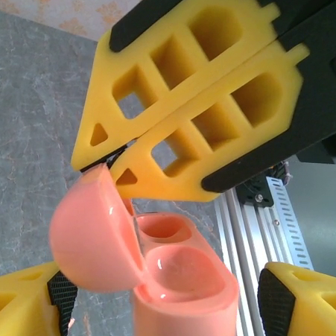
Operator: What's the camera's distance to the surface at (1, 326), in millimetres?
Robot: Around 56 mm.
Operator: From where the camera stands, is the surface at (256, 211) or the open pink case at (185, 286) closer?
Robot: the open pink case at (185, 286)
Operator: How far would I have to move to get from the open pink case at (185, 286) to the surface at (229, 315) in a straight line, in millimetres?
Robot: Around 19 mm.
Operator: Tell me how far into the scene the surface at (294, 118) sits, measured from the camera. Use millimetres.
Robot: About 68 mm.
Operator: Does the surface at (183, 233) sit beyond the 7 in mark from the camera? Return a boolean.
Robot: False
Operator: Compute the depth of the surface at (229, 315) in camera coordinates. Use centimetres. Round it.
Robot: 5 cm.
